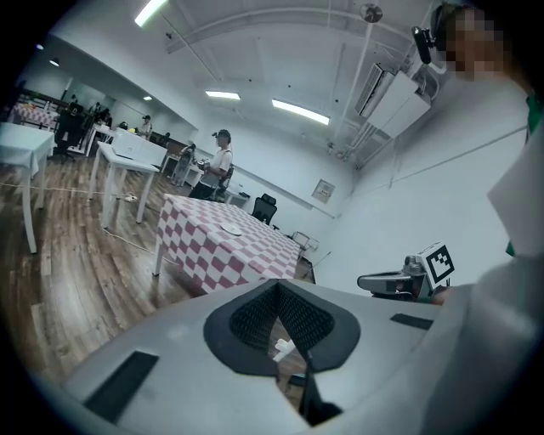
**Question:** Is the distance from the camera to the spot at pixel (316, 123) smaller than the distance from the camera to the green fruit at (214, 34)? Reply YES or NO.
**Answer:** not in view

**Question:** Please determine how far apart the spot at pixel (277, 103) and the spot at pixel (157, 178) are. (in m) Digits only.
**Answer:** 3.9

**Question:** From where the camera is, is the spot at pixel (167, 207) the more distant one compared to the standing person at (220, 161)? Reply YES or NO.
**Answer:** NO

